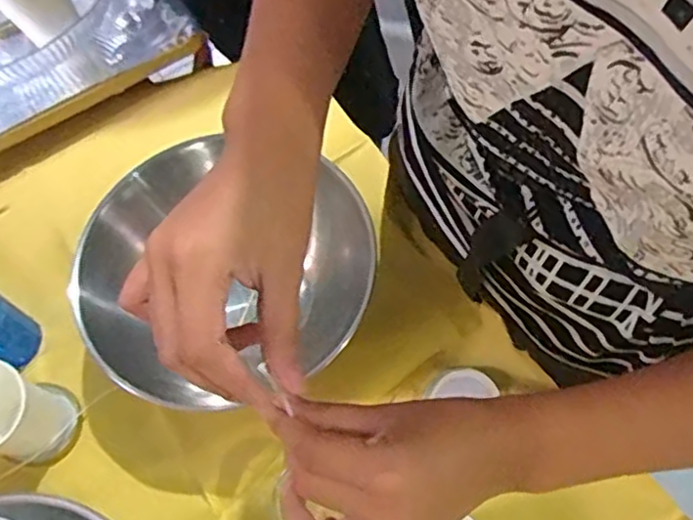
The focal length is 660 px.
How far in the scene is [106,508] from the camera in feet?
1.872

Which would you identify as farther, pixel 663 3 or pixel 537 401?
pixel 537 401

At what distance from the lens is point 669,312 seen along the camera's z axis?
13.54 inches

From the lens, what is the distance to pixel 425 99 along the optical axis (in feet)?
1.334

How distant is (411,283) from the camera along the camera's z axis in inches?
24.11

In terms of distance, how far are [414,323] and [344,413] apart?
27.3cm

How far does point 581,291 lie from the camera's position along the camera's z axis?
36.2cm

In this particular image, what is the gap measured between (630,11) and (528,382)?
0.412 metres

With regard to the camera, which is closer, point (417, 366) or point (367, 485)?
point (367, 485)

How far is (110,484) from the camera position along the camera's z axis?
0.581m

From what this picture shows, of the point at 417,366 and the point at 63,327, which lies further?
the point at 63,327

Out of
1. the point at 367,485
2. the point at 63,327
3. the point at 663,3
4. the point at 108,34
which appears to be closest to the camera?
the point at 663,3

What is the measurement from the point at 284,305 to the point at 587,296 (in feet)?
0.580

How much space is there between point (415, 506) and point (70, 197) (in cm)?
55.4

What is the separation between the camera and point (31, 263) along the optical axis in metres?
0.693

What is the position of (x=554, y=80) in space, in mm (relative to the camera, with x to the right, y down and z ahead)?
(77, -66, 237)

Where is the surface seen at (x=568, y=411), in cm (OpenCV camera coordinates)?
(11.5, 7.8, 32.4)

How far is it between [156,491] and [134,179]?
0.266 m

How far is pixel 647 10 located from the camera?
19.5cm

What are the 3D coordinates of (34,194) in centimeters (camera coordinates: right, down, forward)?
(-31.2, -6.5, 71.8)

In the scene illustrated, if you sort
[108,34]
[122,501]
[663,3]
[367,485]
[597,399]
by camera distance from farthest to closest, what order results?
1. [108,34]
2. [122,501]
3. [597,399]
4. [367,485]
5. [663,3]

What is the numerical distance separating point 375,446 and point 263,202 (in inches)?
4.77

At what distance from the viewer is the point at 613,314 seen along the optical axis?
1.196ft
